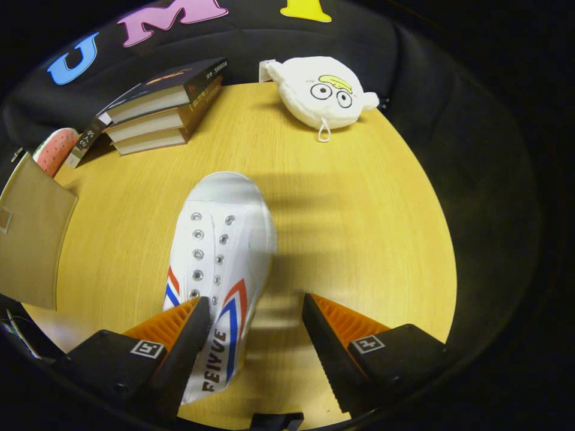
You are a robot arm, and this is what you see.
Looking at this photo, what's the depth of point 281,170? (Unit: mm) 236
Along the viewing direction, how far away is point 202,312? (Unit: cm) 10.8
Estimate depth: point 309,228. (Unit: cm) 19.4
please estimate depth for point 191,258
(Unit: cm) 13.5
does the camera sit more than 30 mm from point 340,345 yes
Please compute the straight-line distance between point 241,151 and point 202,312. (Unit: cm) 23.5
